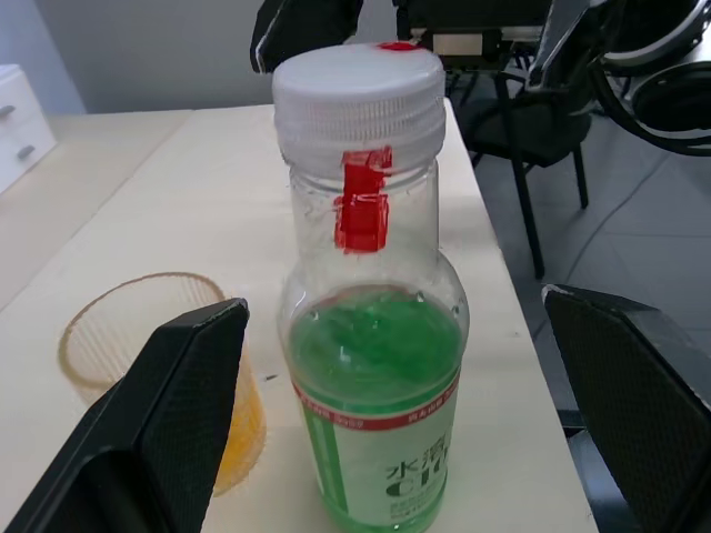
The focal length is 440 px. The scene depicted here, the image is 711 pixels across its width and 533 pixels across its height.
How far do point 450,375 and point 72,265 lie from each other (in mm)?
367

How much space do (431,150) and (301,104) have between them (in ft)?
0.098

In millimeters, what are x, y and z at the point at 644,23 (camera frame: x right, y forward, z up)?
(176, 263, 145)

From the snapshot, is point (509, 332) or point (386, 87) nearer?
point (386, 87)

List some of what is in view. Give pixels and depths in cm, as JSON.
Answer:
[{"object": "juice bottle", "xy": [374, 428], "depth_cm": 13.8}]

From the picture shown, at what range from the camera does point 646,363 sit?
67mm

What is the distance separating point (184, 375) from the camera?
0.067 metres

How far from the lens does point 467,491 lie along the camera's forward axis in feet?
0.688

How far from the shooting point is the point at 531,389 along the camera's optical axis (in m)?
0.252

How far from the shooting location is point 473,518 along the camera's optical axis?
0.200 meters

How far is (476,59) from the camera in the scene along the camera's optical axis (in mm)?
158

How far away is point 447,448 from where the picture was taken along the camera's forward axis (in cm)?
17.2

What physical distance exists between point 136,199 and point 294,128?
1.429 feet

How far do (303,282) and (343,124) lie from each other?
6.4cm

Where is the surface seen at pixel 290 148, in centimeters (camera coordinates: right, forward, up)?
(-1.4, 9.6, 2.5)

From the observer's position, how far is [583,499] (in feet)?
0.666

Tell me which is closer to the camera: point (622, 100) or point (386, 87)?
point (386, 87)

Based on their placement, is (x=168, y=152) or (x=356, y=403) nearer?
(x=356, y=403)
